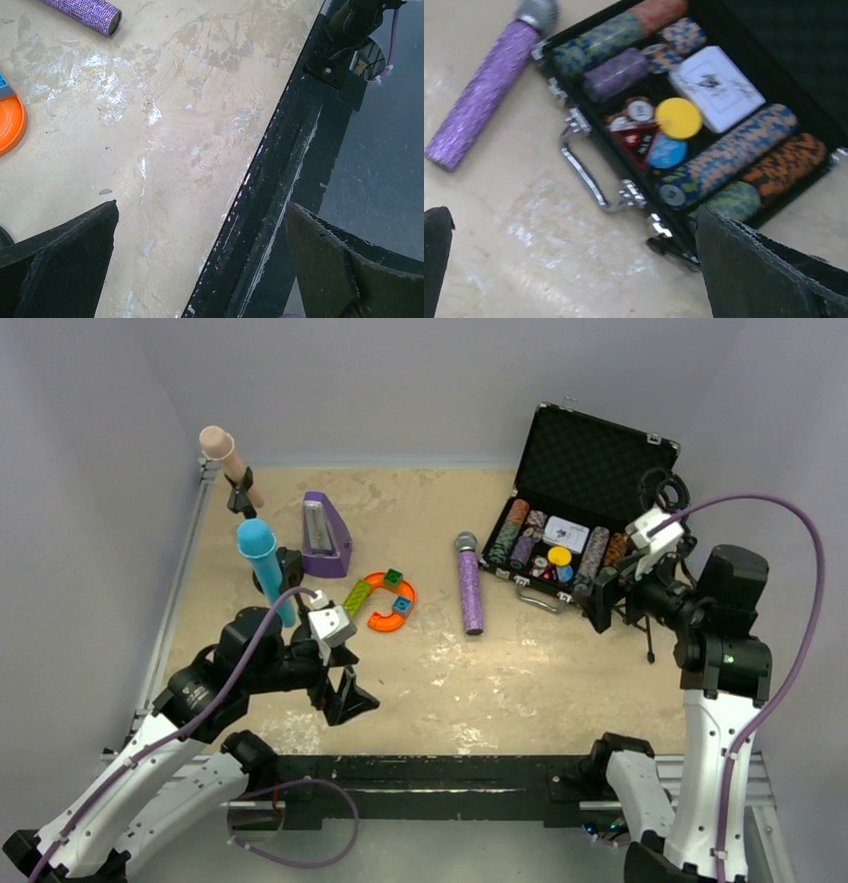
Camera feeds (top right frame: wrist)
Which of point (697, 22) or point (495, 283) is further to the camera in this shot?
point (697, 22)

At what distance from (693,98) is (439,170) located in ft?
0.957

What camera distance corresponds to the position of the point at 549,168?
47.2 centimetres

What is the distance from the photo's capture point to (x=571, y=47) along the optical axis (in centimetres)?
48.5

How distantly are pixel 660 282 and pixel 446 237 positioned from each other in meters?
0.346

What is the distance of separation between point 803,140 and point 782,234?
0.105 meters

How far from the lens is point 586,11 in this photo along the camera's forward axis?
55.4 centimetres

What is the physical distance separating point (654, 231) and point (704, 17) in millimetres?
267

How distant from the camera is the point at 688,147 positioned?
1.619 ft

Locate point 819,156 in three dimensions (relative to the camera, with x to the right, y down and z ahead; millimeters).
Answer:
(192, -2, 493)

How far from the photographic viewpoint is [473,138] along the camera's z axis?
1.459ft

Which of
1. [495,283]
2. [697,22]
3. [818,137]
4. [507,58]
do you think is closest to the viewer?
[495,283]

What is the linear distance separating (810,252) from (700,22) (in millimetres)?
291

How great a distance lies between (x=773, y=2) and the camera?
0.506 metres

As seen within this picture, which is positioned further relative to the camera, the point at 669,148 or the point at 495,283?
the point at 669,148

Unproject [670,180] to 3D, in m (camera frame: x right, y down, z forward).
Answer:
(0.033, 0.022, 0.452)

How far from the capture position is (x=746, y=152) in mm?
474

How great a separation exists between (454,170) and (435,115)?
7.1 cm

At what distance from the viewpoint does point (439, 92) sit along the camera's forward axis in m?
0.476

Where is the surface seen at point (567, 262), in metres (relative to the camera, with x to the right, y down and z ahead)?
(-0.071, 0.107, 0.441)

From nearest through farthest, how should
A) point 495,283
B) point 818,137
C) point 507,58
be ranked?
point 495,283, point 507,58, point 818,137

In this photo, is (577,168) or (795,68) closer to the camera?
(577,168)

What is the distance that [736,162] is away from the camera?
46.9cm
